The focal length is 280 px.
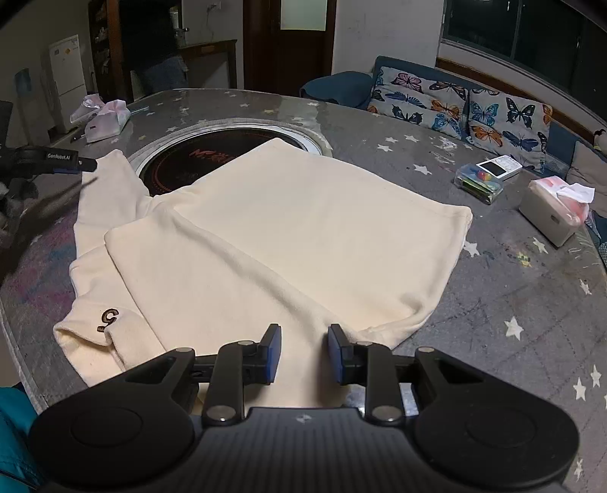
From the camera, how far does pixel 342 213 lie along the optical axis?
0.265 m

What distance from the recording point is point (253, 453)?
4.3 centimetres

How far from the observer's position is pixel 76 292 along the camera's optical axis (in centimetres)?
17.8

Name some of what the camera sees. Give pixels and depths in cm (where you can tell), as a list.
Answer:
- grey star-patterned table [512, 288]: 21.4 cm
- tissue box [550, 212]
- butterfly-cushion sofa [474, 110]: 137.4 cm
- cream sweatshirt [288, 227]: 24.9 cm
- round cooktop [197, 163]: 35.2 cm

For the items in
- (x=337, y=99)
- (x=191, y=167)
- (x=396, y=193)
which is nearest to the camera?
(x=396, y=193)

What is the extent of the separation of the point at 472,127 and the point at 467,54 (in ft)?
2.974

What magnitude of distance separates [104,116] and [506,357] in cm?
71.5

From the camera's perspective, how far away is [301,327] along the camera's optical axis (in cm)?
17.3

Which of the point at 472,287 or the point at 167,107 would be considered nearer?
the point at 472,287

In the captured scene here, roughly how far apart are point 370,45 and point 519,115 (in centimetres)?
116.0

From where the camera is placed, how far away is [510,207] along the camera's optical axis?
313 millimetres

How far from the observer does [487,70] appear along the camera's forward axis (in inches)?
60.16

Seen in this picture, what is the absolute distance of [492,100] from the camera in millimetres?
1272

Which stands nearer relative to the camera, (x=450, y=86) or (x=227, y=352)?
(x=227, y=352)

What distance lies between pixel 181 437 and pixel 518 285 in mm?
291

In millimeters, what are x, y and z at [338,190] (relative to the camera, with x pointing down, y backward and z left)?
(-76, -292, -37)

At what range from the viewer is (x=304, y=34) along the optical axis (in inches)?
72.53

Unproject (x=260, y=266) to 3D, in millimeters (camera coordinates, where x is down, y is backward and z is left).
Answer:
(3, -200, 31)
